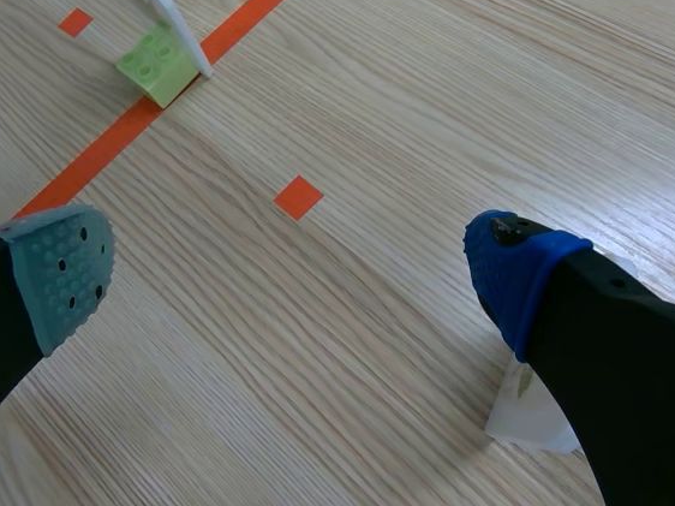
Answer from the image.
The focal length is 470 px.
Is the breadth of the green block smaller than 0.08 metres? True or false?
True.

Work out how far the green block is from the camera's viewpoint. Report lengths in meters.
It's about 0.271 metres away.

